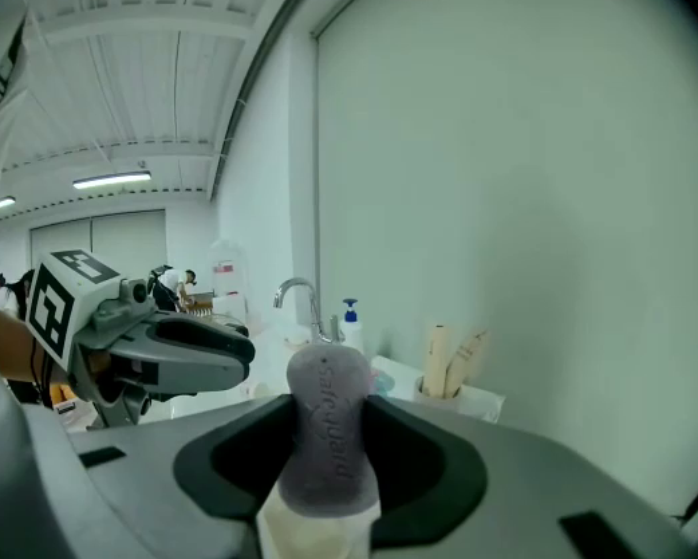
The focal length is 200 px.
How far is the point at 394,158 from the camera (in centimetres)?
62.1

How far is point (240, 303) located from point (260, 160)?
120.7 centimetres

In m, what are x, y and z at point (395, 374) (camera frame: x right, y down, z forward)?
(0.118, 0.229, 0.460)

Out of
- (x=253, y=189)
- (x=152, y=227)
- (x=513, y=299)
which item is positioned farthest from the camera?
(x=152, y=227)

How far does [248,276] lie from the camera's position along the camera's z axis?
5.087 feet

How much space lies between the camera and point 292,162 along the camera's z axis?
841 mm

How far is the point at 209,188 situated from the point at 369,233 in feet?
13.246

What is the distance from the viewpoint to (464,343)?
0.333m

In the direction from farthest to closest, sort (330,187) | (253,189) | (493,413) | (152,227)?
(152,227), (253,189), (330,187), (493,413)

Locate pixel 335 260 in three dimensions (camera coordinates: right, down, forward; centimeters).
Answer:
(-5.9, -8.4, 89.8)

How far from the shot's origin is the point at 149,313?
0.140 metres

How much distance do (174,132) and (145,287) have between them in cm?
314.1

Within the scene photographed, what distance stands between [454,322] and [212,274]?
6.135 ft

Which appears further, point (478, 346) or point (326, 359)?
point (478, 346)

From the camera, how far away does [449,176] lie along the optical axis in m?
0.500

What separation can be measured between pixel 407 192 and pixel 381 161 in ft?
0.552

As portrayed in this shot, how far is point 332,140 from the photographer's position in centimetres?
83.8

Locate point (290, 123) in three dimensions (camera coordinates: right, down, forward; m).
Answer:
(-0.262, -0.749, 0.819)

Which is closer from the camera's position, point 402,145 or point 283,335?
point 402,145

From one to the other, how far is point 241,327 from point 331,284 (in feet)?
1.474

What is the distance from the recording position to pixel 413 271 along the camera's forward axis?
61.5 cm

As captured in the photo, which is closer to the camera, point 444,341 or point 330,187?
point 444,341

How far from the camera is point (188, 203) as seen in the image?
135.09 inches
